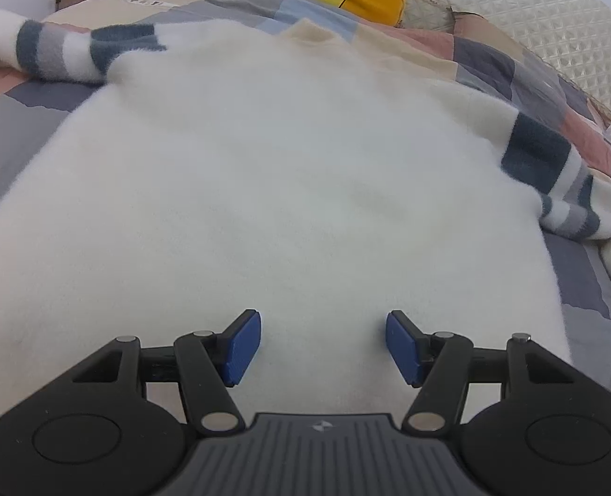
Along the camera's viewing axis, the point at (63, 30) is 10.7 in out.
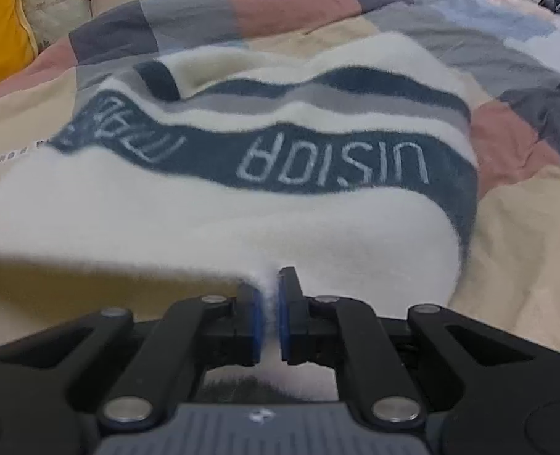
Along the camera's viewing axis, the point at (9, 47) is 35.4 in out.
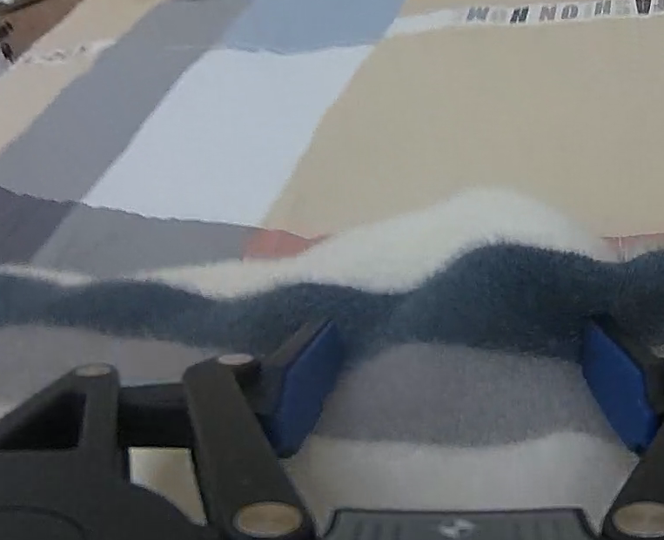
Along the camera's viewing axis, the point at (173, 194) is 15.9 in out.
